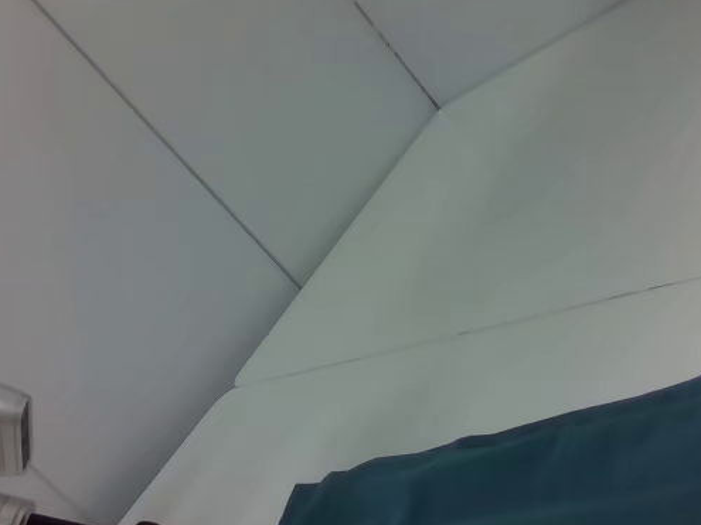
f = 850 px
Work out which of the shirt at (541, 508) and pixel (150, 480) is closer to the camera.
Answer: The shirt at (541, 508).
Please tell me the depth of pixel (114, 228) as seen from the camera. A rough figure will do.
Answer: 1.02 meters.
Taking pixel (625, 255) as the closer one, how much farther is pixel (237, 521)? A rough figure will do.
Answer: 0.11 meters.
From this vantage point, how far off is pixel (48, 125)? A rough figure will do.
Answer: 1.00 meters.
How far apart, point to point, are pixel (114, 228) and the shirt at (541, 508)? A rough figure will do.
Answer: 0.71 meters.
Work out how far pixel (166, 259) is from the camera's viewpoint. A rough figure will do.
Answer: 1.05 meters.
